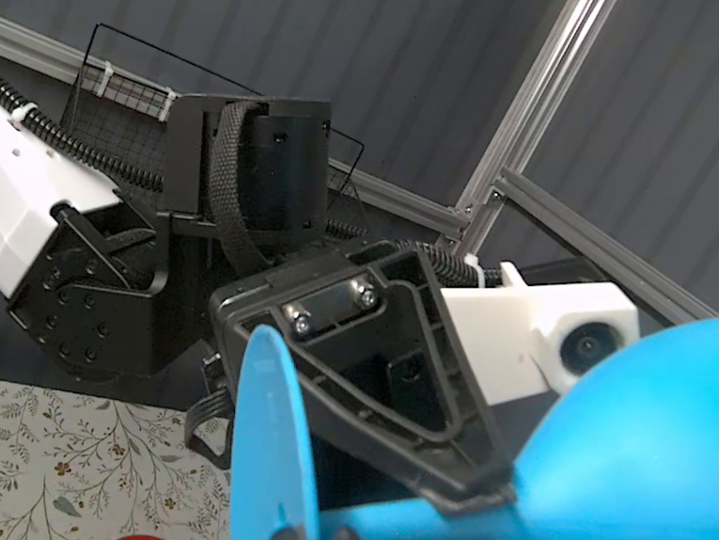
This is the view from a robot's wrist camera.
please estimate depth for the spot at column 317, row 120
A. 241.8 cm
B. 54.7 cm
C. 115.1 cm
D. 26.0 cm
D. 26.0 cm
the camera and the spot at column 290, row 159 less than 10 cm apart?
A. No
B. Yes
A. No
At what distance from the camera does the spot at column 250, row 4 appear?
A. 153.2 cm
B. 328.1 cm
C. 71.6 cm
C. 71.6 cm
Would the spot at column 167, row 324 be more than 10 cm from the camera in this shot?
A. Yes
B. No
A. Yes
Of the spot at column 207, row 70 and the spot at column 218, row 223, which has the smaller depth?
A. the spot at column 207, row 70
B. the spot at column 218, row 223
B. the spot at column 218, row 223
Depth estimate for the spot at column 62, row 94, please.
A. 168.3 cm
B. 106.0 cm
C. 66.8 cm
C. 66.8 cm
